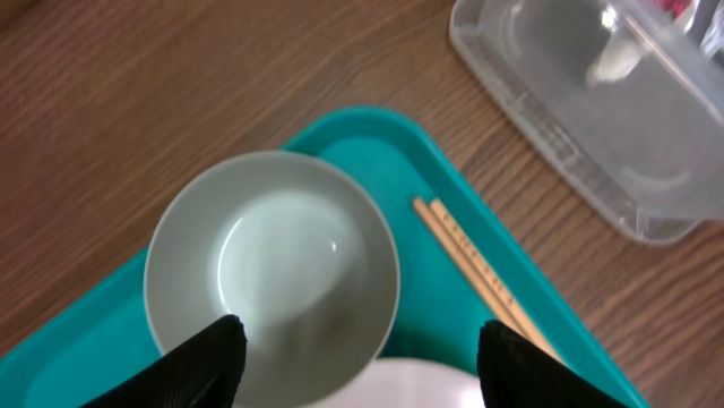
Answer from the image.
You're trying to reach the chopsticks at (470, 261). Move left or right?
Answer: For the chopsticks at (470, 261), it's right.
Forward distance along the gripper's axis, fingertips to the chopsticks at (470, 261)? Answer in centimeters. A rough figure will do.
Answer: 10 cm more.
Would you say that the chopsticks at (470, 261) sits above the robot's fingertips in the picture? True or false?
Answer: True.
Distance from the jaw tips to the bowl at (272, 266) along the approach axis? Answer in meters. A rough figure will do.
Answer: 0.11 m.
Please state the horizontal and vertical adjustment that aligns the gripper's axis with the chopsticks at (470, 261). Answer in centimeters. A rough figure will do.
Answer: You'd move 6 cm right and 5 cm down.
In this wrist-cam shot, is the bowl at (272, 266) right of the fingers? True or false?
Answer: False.
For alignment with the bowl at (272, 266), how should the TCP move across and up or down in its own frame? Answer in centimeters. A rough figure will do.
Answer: Move 5 cm left and 6 cm down.
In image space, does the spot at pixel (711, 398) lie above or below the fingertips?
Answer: The spot at pixel (711, 398) appears below the fingertips in the image.
